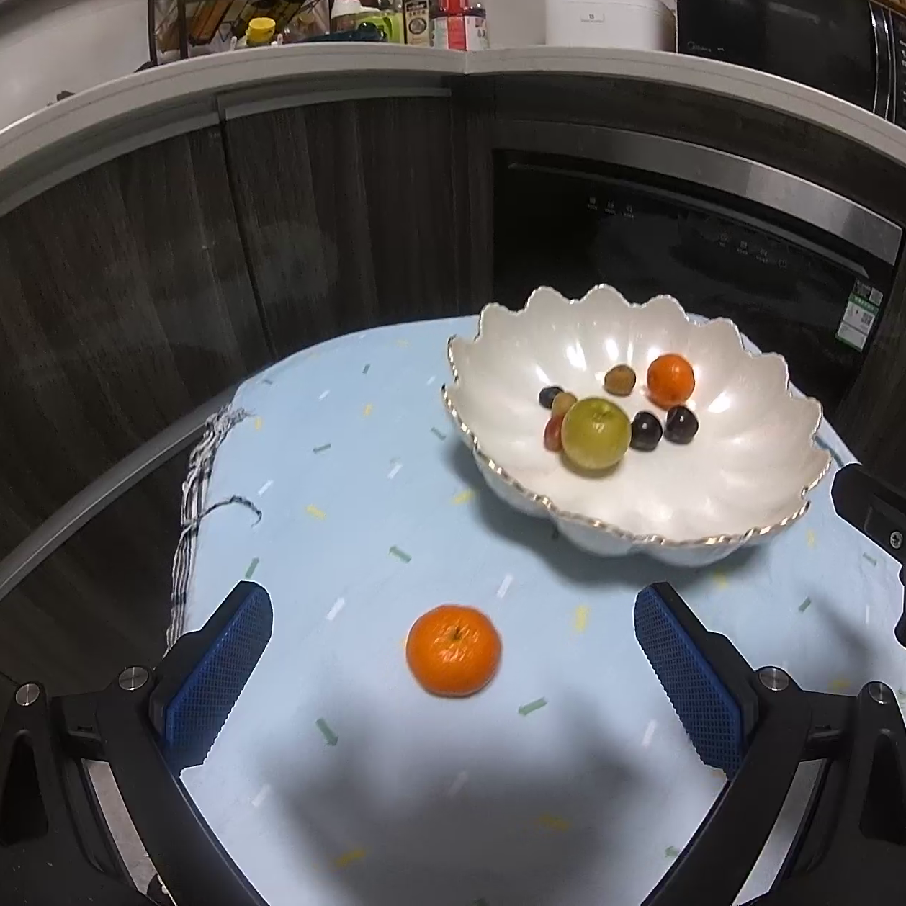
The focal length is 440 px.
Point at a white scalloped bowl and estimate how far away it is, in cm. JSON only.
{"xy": [683, 504], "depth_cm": 27.2}
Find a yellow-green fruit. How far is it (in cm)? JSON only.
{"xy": [595, 429], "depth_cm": 27.1}
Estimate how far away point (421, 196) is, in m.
0.564
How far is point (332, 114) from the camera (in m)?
0.390
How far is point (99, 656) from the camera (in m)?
0.446
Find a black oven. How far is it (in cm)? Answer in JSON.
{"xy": [744, 240], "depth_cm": 40.2}
